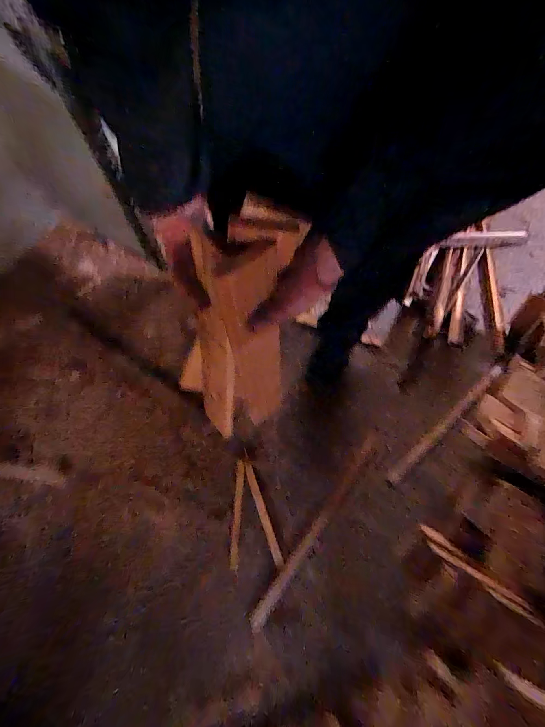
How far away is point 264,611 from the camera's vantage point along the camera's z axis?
2.023 ft

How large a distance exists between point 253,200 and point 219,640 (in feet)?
2.55

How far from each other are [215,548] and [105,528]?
0.24 m

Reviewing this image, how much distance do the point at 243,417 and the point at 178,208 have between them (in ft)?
1.71

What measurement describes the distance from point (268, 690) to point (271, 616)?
105mm

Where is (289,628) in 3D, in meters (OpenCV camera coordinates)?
(0.034, 0.540, 0.610)

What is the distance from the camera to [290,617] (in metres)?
0.63

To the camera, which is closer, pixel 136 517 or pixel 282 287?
pixel 282 287

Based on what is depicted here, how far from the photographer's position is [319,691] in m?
0.54

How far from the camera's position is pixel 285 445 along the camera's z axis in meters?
0.75

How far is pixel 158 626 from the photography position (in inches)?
22.93

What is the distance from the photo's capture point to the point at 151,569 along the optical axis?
62.6 centimetres

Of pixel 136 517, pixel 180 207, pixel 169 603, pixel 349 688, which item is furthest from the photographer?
pixel 136 517

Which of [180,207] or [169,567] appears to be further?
[169,567]

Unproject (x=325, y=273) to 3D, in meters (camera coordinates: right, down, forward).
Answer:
(0.062, -0.105, 0.350)

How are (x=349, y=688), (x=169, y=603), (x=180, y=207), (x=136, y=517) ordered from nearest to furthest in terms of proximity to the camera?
(x=180, y=207) → (x=349, y=688) → (x=169, y=603) → (x=136, y=517)

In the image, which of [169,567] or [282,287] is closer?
[282,287]

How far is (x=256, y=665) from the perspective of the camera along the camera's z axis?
57.5 cm

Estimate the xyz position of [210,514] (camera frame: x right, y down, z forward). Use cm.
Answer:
(-14.7, 35.6, 70.7)

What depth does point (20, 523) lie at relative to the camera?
592 mm

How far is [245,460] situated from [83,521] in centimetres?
35.8

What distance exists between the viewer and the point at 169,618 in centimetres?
59.5

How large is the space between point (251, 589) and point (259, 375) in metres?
0.47
